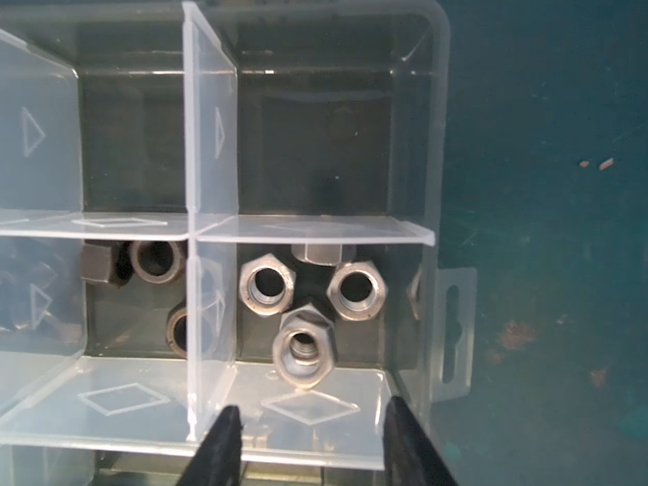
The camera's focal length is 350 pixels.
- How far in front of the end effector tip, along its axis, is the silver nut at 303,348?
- 2.0 inches.
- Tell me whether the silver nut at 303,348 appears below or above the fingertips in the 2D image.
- Above.
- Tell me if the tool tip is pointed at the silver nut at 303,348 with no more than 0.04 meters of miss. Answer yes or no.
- Yes.
